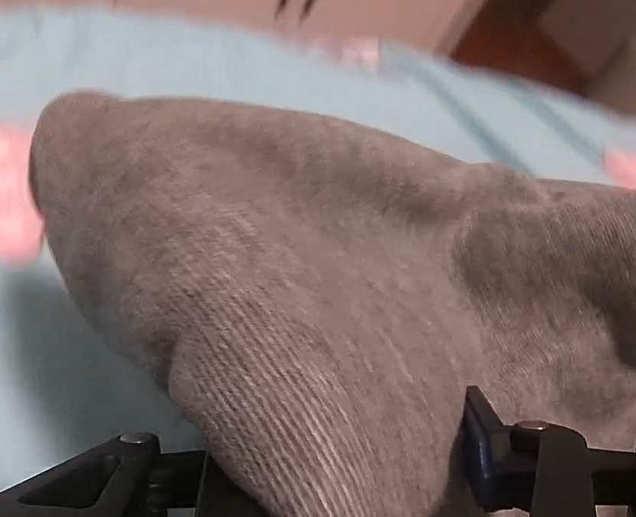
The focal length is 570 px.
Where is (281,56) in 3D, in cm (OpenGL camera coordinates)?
(-3.4, 17.0, -46.4)

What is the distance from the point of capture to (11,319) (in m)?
0.223

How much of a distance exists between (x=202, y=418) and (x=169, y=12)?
1299mm

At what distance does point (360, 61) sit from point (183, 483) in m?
0.494

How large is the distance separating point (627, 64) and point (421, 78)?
62.58 inches

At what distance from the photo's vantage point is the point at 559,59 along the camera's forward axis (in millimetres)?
2427

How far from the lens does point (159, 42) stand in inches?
16.54

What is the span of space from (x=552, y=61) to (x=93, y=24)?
100.13 inches

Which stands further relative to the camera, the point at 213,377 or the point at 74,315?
the point at 74,315

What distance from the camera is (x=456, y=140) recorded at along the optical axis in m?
0.483

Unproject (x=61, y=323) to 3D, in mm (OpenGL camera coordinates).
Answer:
(-113, -27, -232)

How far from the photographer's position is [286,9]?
1304 mm

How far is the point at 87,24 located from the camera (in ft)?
1.323

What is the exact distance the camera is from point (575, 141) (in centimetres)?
57.4

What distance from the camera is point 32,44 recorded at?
0.360 m

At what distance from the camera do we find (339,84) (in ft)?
1.540

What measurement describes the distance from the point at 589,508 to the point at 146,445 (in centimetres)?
7.3

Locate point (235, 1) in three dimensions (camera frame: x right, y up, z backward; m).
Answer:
(-0.207, 0.596, -1.236)

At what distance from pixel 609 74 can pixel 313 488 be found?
2096mm
